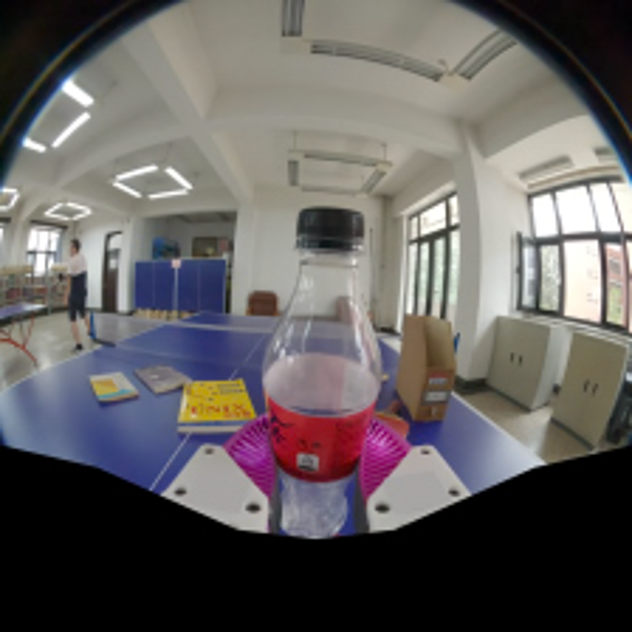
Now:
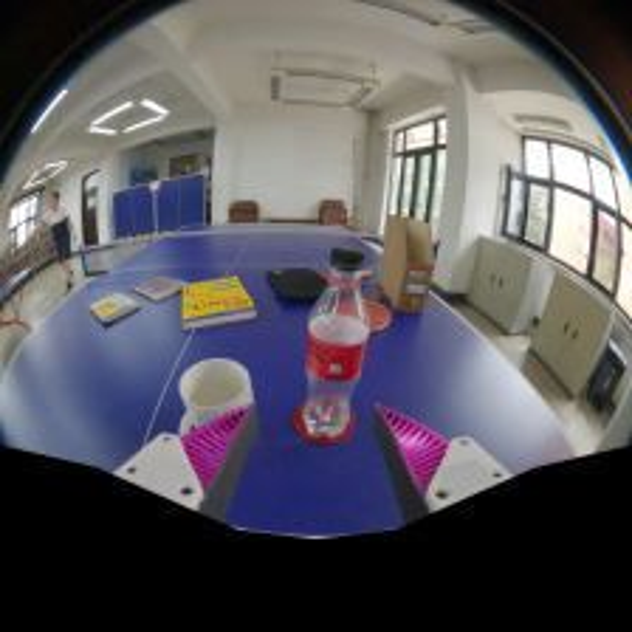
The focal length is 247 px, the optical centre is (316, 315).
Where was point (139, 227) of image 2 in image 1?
[159, 302]
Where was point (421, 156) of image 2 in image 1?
[435, 240]
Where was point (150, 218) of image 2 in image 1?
[170, 295]
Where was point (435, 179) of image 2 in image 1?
[450, 262]
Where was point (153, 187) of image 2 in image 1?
[175, 264]
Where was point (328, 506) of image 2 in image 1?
out of view
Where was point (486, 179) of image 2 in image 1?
[499, 254]
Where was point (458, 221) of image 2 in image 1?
[475, 305]
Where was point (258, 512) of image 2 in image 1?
out of view
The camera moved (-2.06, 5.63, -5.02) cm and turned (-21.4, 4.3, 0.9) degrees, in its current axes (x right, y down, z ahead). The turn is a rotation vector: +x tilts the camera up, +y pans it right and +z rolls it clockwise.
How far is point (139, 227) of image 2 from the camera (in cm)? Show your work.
Match in image 1: (159, 302)
Lens distortion: too large to triangulate
Depth by eye ≈ 509.0 cm
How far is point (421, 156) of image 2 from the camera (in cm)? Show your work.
Match in image 1: (435, 240)
Lens distortion: too large to triangulate
Depth by eye ≈ 376.2 cm
